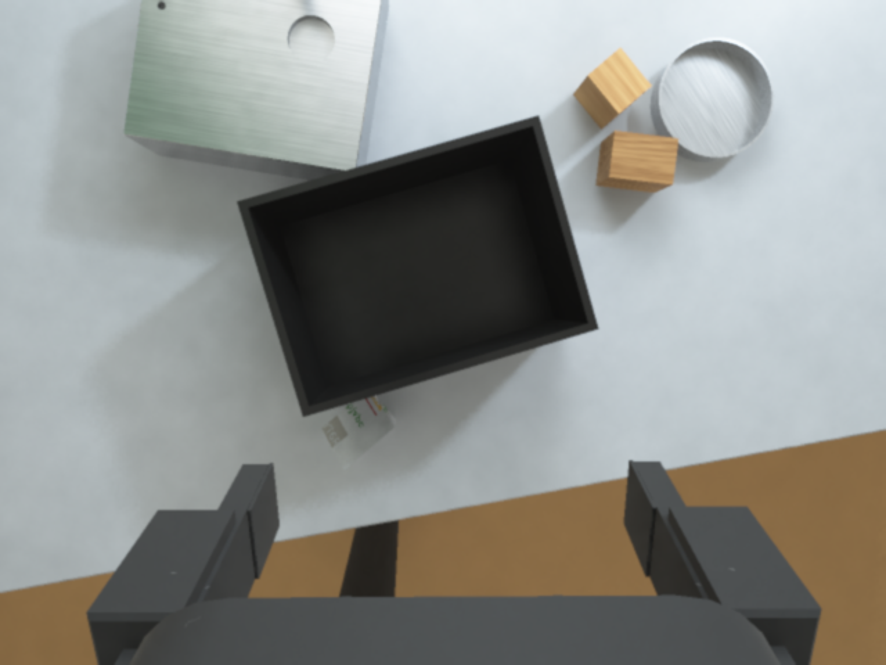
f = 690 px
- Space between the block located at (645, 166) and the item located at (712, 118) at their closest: 0.6 cm
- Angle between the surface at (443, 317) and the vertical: 90°
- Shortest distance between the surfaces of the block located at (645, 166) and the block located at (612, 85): 1.1 cm
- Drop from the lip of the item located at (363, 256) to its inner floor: 11.4 cm
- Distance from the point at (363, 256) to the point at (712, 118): 32.5 cm
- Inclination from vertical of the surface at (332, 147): 90°
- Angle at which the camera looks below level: 86°
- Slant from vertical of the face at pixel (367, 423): 41°
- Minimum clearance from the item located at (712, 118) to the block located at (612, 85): 1.6 cm
